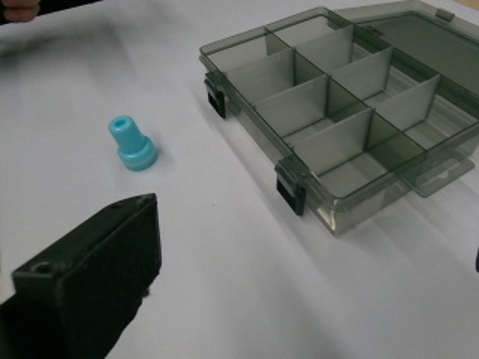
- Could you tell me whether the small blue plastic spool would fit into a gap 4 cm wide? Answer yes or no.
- yes
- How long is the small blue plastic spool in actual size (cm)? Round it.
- approximately 4 cm
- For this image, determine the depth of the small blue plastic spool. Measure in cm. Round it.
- approximately 24 cm
